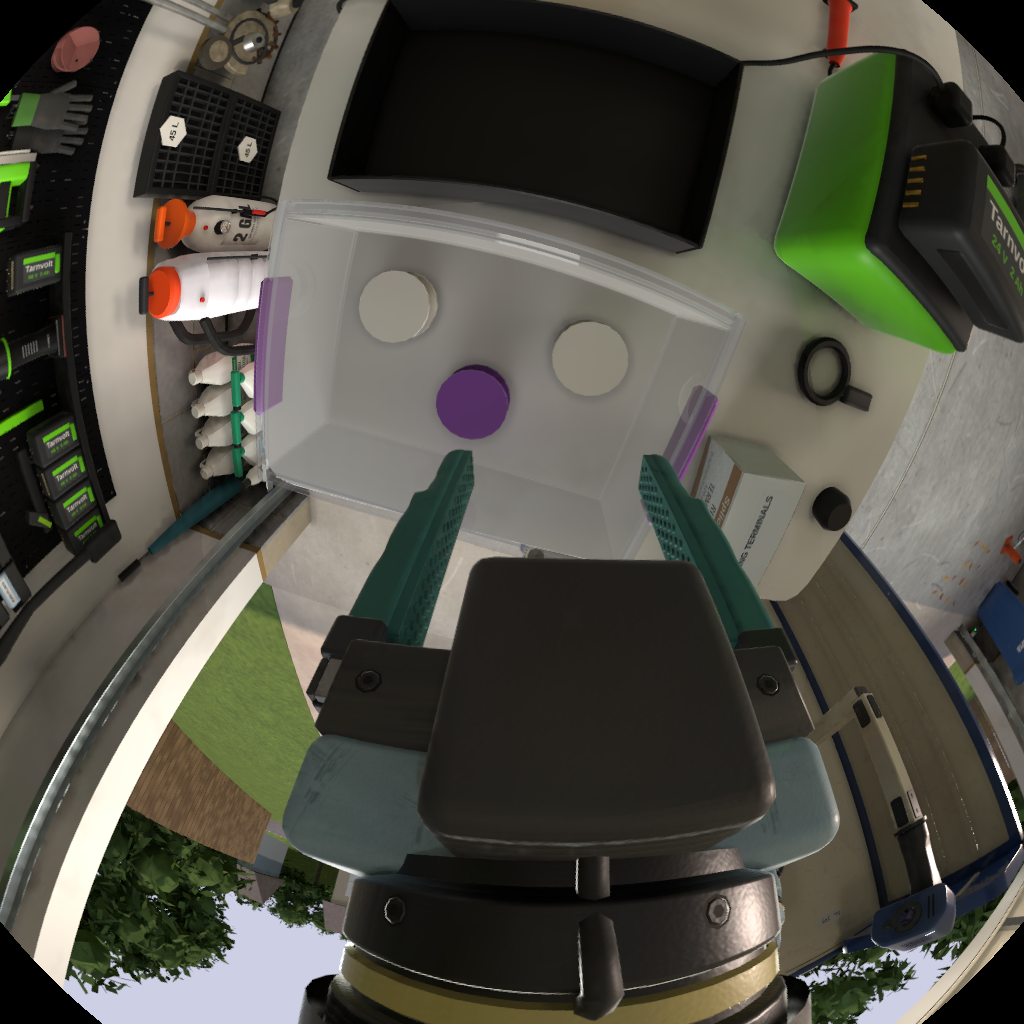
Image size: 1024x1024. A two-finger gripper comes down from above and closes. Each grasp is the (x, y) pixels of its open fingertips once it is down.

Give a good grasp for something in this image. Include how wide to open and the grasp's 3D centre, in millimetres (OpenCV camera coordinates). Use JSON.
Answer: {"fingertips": [[434, 374], [516, 421]], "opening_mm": 72, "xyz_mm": [-27, -86, 289]}

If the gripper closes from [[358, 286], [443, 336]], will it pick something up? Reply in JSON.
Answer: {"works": true}

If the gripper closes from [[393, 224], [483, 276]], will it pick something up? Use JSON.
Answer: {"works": false, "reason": "misses"}

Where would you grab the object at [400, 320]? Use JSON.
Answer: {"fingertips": [[396, 258], [409, 352]]}

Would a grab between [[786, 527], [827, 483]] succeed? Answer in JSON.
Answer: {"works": false, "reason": "slips"}

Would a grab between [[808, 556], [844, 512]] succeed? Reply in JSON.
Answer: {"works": false, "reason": "slips"}

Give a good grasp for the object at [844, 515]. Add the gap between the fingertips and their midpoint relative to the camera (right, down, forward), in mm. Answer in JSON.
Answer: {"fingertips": [[808, 526], [846, 481]], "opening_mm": 62, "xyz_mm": [315, -8, 307]}

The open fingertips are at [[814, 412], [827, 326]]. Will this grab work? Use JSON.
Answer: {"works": true}

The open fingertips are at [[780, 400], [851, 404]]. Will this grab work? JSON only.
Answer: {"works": false, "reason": "finger_hits_object"}

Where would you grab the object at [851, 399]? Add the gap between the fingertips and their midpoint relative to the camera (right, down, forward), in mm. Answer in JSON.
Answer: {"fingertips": [[817, 414], [835, 327]], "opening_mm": 79, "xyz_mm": [267, -119, 245]}

